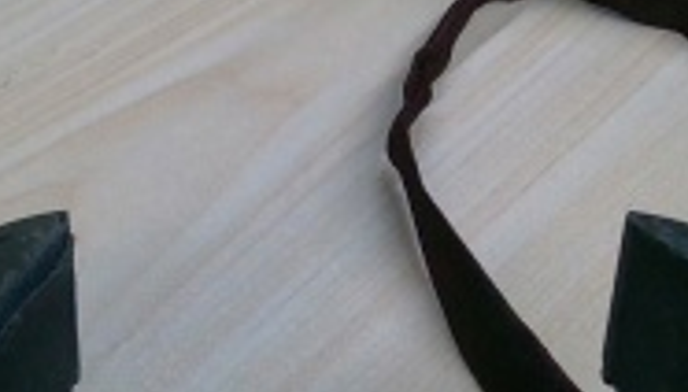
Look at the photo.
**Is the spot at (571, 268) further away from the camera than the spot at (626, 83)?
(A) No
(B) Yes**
(A)

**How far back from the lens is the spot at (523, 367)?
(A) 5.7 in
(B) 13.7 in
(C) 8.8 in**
(A)

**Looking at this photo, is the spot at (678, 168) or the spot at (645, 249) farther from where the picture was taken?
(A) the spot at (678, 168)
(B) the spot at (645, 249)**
(A)

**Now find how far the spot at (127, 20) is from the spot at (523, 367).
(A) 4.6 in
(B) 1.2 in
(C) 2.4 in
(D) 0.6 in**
(A)

